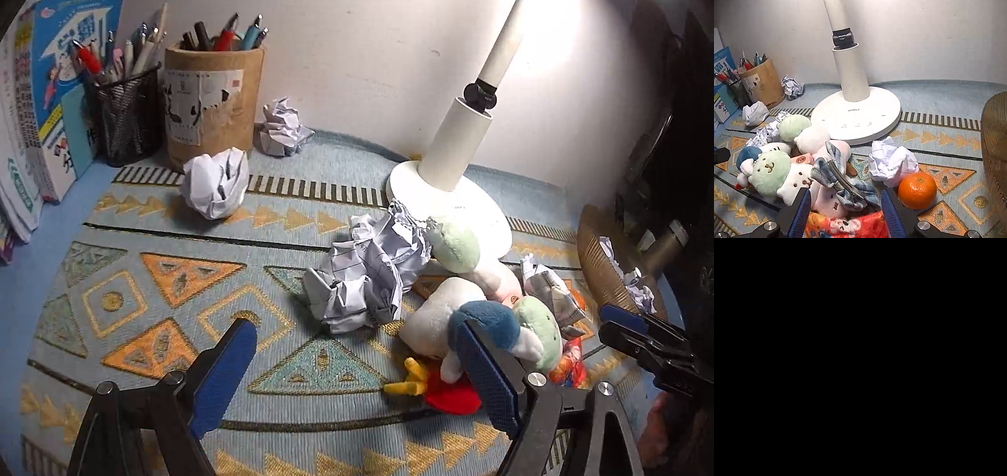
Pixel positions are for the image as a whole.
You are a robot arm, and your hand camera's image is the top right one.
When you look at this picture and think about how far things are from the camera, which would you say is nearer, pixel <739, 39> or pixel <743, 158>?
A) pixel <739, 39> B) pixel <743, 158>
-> B
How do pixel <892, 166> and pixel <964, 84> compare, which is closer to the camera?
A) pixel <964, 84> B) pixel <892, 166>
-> B
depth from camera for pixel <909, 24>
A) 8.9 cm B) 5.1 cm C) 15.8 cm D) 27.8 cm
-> D
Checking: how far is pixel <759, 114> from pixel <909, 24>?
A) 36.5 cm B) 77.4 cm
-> A
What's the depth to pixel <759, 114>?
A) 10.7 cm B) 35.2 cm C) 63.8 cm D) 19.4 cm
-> B
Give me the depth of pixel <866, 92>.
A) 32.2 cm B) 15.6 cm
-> A
